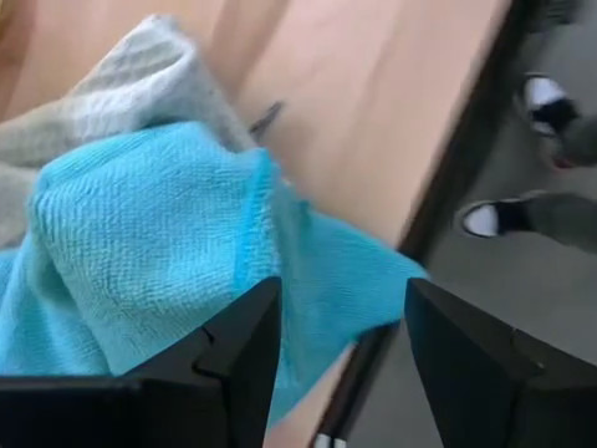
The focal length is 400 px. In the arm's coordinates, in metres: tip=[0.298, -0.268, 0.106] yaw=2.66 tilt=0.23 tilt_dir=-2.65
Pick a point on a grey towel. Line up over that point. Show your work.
Grey towel: pixel (6, 172)
Spot straight below the gripper: (316, 244)
Error right in the image: about -0.124 m
Error up in the image: about 0.034 m
Image right, in the arm's axes = (cos(yaw), sin(yaw)) = (cos(2.66), sin(2.66)) = (-0.886, 0.463)
Image up, in the arm's axes = (-sin(yaw), cos(yaw)) = (-0.463, -0.886)
Move = error right * image right + error up * image up = -0.124 * (-0.886, 0.463) + 0.034 * (-0.463, -0.886) = (0.094, -0.088) m
Target = tip + move = (0.298, -0.268) + (0.094, -0.088) = (0.392, -0.356) m
Length of the move = sqrt(0.094^2 + (-0.088)^2) = 0.129 m
Lined up already (within 0.02 m)? 0.129 >= 0.02, so no
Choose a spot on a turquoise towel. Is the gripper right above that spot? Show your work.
Turquoise towel: pixel (149, 269)
Spot straight below the gripper: (316, 244)
Error right in the image: about -0.058 m
Error up in the image: about 0.005 m, after correcting for the viewing angle (in raw pixels, the point is below the landing spot)
Image right, in the arm's axes = (cos(yaw), sin(yaw)) = (cos(2.66), sin(2.66)) = (-0.886, 0.463)
Image up, in the arm's axes = (-sin(yaw), cos(yaw)) = (-0.463, -0.886)
Move = error right * image right + error up * image up = -0.058 * (-0.886, 0.463) + 0.005 * (-0.463, -0.886) = (0.049, -0.031) m
Target = tip + move = (0.298, -0.268) + (0.049, -0.031) = (0.347, -0.299) m
Length of the move = sqrt(0.049^2 + (-0.031)^2) = 0.058 m
Lined up (within 0.02 m)? 0.058 >= 0.02, so no
